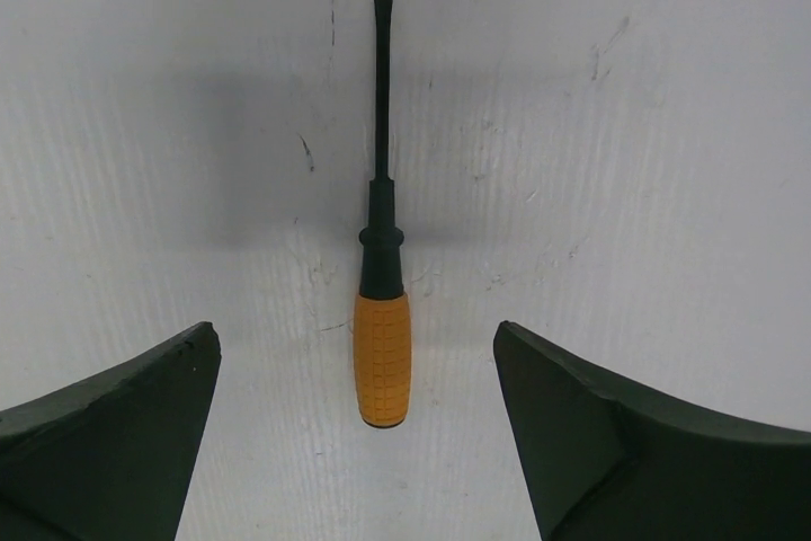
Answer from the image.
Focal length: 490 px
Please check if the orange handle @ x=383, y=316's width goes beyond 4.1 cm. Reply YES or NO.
NO

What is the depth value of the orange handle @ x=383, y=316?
Somewhere near 17.5 cm.

